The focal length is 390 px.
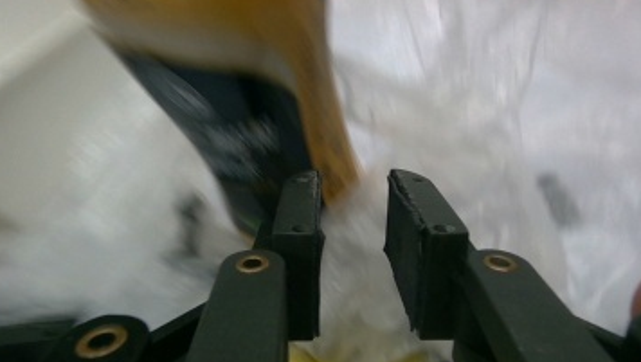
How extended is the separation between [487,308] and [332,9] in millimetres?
299

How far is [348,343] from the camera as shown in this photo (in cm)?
13.6

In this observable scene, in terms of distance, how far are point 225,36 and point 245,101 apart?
0.061 feet

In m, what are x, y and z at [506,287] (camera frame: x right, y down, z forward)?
(0.031, 0.018, 0.064)

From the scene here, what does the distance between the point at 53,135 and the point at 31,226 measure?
0.047m

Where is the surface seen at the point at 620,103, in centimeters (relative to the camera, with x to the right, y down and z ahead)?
(14.3, -3.7, 18.1)

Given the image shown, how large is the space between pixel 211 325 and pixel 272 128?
6.4 cm

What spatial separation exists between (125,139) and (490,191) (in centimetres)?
21.3

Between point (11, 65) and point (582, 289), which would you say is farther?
point (11, 65)

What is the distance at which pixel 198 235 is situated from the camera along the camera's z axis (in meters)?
0.186

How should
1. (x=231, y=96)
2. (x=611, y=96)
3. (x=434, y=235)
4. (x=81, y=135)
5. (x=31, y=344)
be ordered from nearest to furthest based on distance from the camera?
(x=434, y=235) < (x=231, y=96) < (x=31, y=344) < (x=611, y=96) < (x=81, y=135)

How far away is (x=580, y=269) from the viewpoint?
0.137 metres

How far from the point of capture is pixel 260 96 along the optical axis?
10.2cm

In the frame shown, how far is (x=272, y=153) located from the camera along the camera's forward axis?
112 mm

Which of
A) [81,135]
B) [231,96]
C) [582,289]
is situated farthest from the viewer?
[81,135]

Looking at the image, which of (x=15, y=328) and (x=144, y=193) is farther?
(x=144, y=193)

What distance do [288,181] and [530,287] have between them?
0.064 metres

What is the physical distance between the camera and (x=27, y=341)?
0.519 ft

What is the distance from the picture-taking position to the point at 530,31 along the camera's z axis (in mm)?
235

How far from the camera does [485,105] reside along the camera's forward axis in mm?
202

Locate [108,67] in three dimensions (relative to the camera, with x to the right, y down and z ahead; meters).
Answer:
(-0.120, -0.064, 0.226)

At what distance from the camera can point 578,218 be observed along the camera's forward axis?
0.489 ft

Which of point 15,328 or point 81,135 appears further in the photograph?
point 81,135
